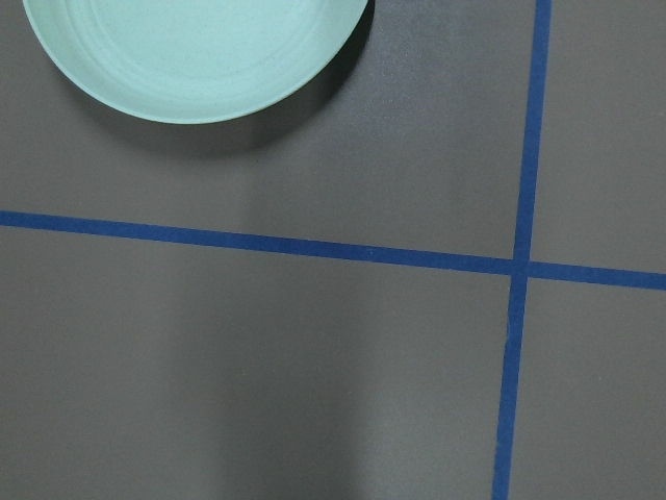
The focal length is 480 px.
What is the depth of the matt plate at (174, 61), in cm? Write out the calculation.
Physical size ≈ 16.6 cm
Edges: (54, 61), (328, 61)
Size in pixels = 328 - 54 = 274 px
Distance from the camera = focal length · physical size / size in pixels = 480 · 16.6 / 274 = 29.1 cm
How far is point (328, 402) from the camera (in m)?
0.31
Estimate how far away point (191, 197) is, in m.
0.32
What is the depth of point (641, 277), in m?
0.30
